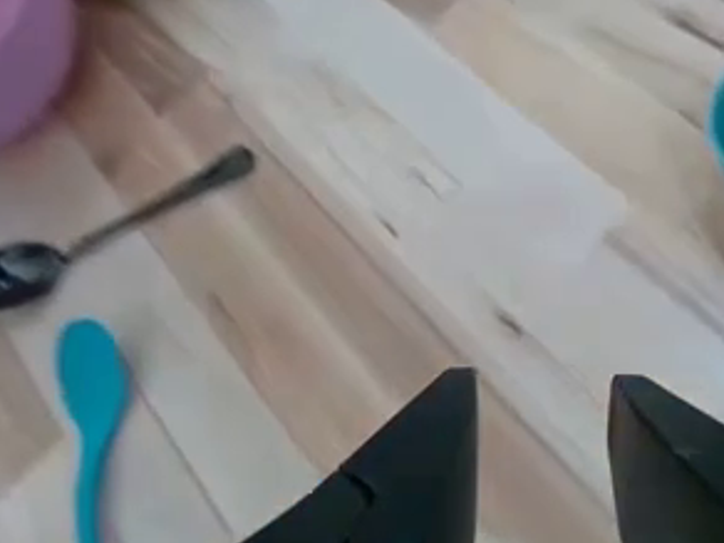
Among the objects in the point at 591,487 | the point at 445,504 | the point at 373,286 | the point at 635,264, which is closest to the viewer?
the point at 445,504

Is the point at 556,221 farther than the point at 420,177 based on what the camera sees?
No

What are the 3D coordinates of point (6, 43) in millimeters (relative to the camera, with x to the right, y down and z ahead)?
(-174, -113, 425)

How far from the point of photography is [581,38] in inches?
14.54

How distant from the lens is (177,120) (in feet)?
1.49

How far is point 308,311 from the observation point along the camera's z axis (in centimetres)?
37.6

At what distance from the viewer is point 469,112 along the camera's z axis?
0.38 m

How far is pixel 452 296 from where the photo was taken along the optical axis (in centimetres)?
34.8

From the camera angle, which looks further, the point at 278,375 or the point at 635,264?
the point at 278,375

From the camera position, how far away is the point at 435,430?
3.31 inches

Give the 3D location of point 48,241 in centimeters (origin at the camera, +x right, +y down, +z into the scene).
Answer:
(-16.7, -1.6, 46.0)

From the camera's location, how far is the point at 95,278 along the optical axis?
436 mm

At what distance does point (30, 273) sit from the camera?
1.433ft

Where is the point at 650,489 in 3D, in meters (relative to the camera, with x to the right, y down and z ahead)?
(0.031, 0.023, 0.082)

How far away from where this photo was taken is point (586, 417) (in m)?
0.30

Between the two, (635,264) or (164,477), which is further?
(164,477)

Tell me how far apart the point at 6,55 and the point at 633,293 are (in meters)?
0.33

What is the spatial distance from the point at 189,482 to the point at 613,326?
0.647 feet

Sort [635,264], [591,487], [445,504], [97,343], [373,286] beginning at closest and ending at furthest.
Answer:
[445,504]
[591,487]
[635,264]
[373,286]
[97,343]

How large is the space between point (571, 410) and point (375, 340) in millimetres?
92

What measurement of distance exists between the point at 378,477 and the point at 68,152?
44.7 centimetres

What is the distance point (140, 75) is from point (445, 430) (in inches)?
17.24
